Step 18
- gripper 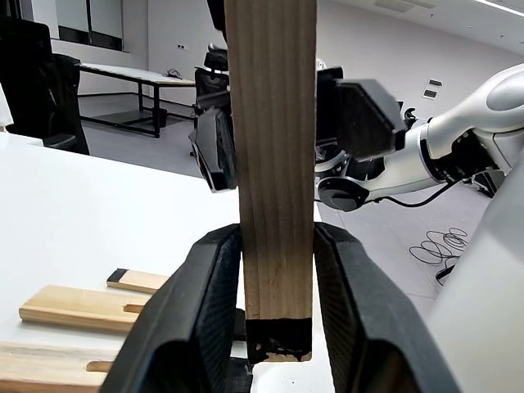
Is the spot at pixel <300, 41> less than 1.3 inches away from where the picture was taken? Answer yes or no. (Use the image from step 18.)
no
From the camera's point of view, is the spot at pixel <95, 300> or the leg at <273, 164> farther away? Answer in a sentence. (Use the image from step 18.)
The spot at pixel <95, 300> is further.
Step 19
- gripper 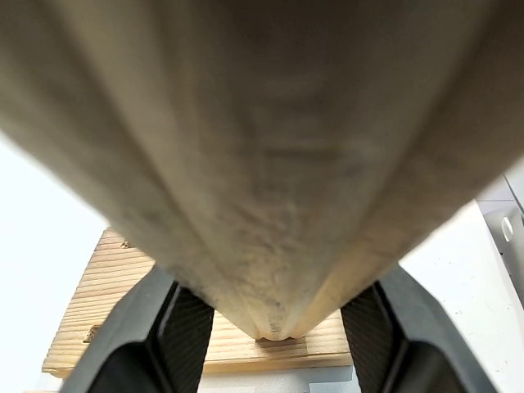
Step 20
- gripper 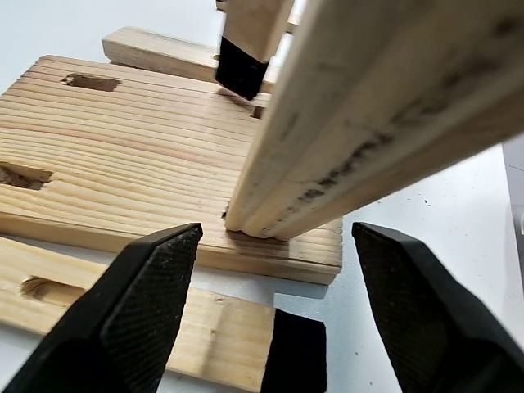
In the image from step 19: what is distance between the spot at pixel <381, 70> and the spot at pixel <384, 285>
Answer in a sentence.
It's about 2.0 inches.
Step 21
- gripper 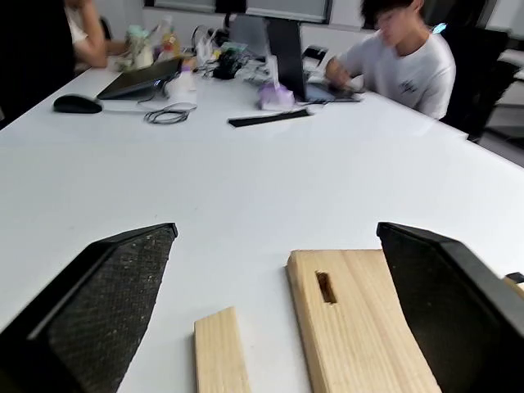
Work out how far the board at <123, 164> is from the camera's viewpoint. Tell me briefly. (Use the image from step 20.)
5.8 inches or so.
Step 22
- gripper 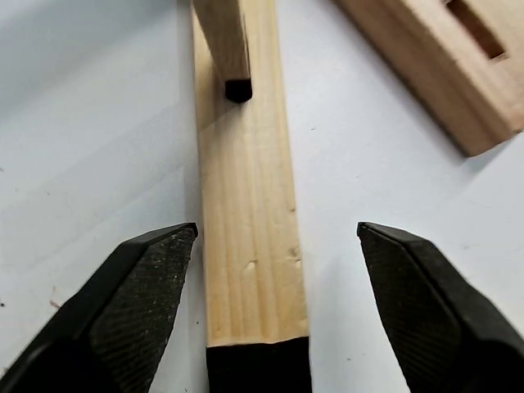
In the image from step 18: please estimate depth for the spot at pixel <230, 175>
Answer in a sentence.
It's roughly 4.1 inches from the lens.
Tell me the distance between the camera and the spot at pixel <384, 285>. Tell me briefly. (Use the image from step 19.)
Approximately 2.5 inches.
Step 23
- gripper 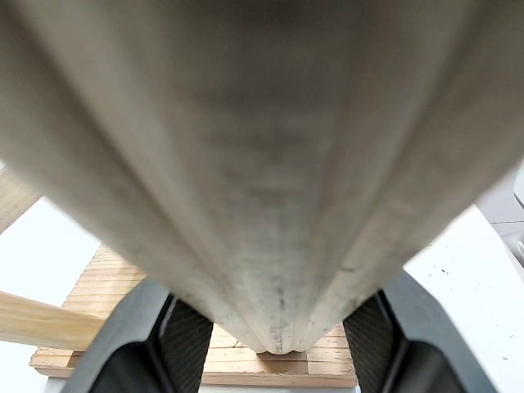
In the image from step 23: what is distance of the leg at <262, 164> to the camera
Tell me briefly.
1.4 inches or so.
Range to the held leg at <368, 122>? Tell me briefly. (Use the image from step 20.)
1.9 inches.
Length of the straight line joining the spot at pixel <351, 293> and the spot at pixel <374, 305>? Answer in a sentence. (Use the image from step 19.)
I'd say 0.3 inches.
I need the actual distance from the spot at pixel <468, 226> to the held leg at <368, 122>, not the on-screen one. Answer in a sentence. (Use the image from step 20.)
It's about 7.7 inches.
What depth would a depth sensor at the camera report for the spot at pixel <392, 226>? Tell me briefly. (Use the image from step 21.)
Estimated at 3.6 inches.
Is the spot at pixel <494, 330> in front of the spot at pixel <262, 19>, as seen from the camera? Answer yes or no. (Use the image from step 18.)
no
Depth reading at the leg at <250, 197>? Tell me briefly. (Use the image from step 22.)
Somewhere near 3.7 inches.
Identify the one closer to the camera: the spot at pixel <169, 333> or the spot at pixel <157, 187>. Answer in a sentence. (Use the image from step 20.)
The spot at pixel <169, 333> is the nearer one.
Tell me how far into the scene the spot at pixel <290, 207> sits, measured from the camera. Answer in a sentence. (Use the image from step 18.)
It's about 3.7 inches away.
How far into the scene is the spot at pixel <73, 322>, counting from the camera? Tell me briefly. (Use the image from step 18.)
About 9.9 inches from the camera.
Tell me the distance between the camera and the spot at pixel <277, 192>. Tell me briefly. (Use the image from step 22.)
Close to 3.7 inches.
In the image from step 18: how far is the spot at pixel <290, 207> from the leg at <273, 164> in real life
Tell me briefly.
roughly 0.7 inches
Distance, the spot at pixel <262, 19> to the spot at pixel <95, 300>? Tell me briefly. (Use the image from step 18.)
Straight line: 12.1 inches.
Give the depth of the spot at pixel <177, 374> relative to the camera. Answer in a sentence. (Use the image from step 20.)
That's 4.5 inches.
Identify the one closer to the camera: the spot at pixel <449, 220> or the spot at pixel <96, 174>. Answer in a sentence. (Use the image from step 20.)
The spot at pixel <96, 174> is in front.
